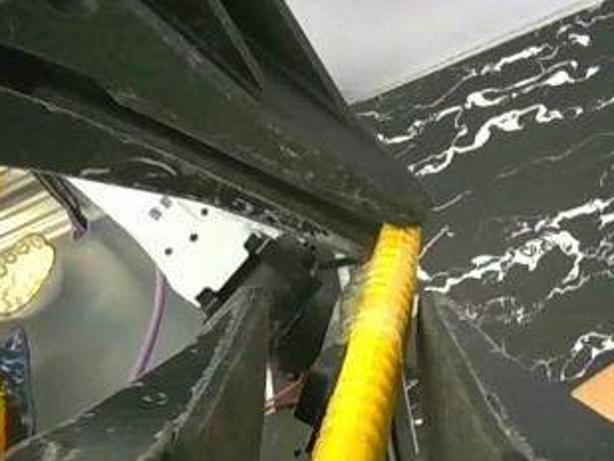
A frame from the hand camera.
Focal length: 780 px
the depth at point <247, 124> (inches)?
5.5 in
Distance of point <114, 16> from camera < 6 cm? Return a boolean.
False
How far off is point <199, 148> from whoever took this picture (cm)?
14.7 cm
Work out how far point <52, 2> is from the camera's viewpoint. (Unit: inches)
4.9 in
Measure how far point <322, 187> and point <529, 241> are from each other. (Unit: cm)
49.6 cm
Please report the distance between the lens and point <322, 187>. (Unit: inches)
5.8 in
